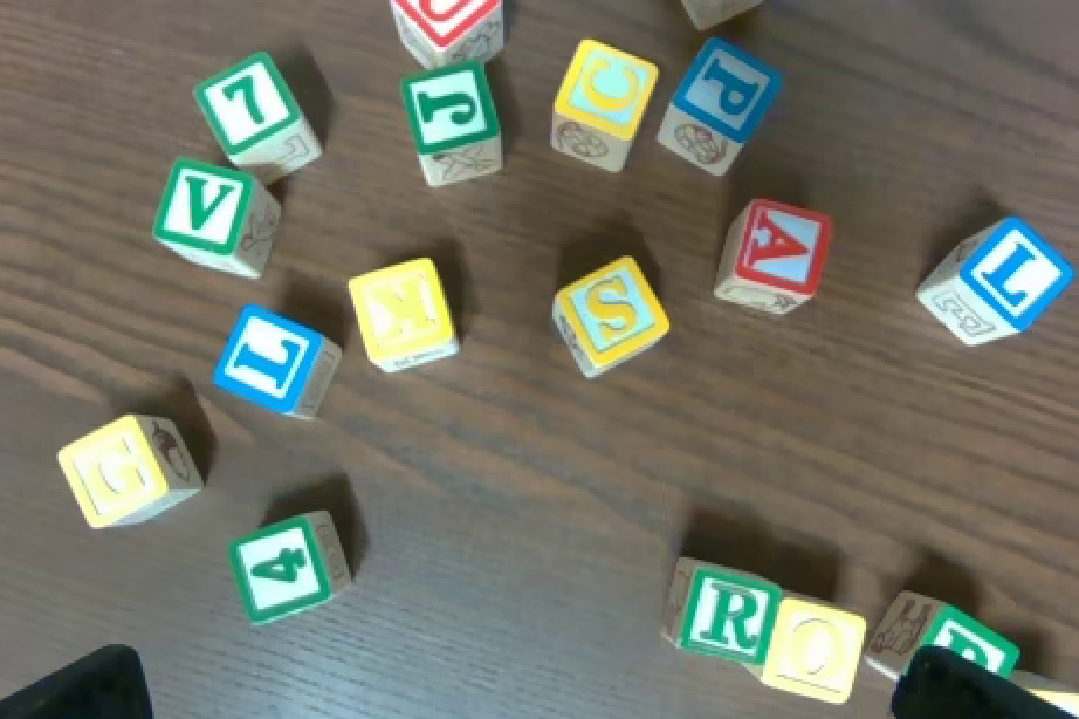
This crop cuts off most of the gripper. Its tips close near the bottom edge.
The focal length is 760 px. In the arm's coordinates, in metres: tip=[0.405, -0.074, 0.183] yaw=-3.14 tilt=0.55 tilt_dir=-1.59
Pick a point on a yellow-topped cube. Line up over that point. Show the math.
Yellow-topped cube: at (607, 312)
Spot straight below the gripper: (504, 558)
Gap right in the image: about 0.033 m
Gap up in the image: about 0.086 m
Image right, in the arm's axes = (cos(yaw), sin(yaw)) = (cos(-3.14), sin(-3.14)) = (-1.000, -0.002)
Image up, in the arm's axes = (-sin(yaw), cos(yaw)) = (0.002, -1.000)
Move = gap right * image right + gap up * image up = 0.033 * (-1.000, -0.002) + 0.086 * (0.002, -1.000) = (-0.033, -0.086) m
Goal = tip + move = (0.405, -0.074) + (-0.033, -0.086) = (0.372, -0.160) m
Distance to move = sqrt((-0.033)^2 + (-0.086)^2) = 0.092 m
Lined up to begin with (within 0.02 m)? 0.092 >= 0.02, so no
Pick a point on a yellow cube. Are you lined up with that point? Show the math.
Yellow cube: at (399, 296)
Spot straight below the gripper: (504, 558)
Gap right in the image: about -0.038 m
Gap up in the image: about 0.091 m
Image right, in the arm's axes = (cos(yaw), sin(yaw)) = (cos(-3.14), sin(-3.14)) = (-1.000, -0.002)
Image up, in the arm's axes = (-sin(yaw), cos(yaw)) = (0.002, -1.000)
Move = gap right * image right + gap up * image up = -0.038 * (-1.000, -0.002) + 0.091 * (0.002, -1.000) = (0.038, -0.091) m
Goal = tip + move = (0.405, -0.074) + (0.038, -0.091) = (0.443, -0.165) m
Distance to move = sqrt(0.038^2 + (-0.091)^2) = 0.099 m
Lined up (within 0.02 m)? 0.099 >= 0.02, so no
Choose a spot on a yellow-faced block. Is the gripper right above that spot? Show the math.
Yellow-faced block: at (820, 631)
Spot straight below the gripper: (504, 558)
Gap right in the image: about 0.104 m
Gap up in the image: about -0.019 m
Image right, in the arm's axes = (cos(yaw), sin(yaw)) = (cos(-3.14), sin(-3.14)) = (-1.000, -0.002)
Image up, in the arm's axes = (-sin(yaw), cos(yaw)) = (0.002, -1.000)
Move = gap right * image right + gap up * image up = 0.104 * (-1.000, -0.002) + (-0.019) * (0.002, -1.000) = (-0.104, 0.019) m
Goal = tip + move = (0.405, -0.074) + (-0.104, 0.019) = (0.301, -0.055) m
Distance to move = sqrt((-0.104)^2 + 0.019^2) = 0.106 m
Lined up (within 0.02 m)? 0.106 >= 0.02, so no
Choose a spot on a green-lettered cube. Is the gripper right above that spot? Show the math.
Green-lettered cube: at (289, 560)
Spot straight below the gripper: (504, 558)
Gap right in the image: about -0.073 m
Gap up in the image: about 0.001 m
Image right, in the arm's axes = (cos(yaw), sin(yaw)) = (cos(-3.14), sin(-3.14)) = (-1.000, -0.002)
Image up, in the arm's axes = (-sin(yaw), cos(yaw)) = (0.002, -1.000)
Move = gap right * image right + gap up * image up = -0.073 * (-1.000, -0.002) + 0.001 * (0.002, -1.000) = (0.073, -0.001) m
Goal = tip + move = (0.405, -0.074) + (0.073, -0.001) = (0.478, -0.075) m
Distance to move = sqrt(0.073^2 + (-0.001)^2) = 0.073 m
Lined up (within 0.02 m)? 0.073 >= 0.02, so no
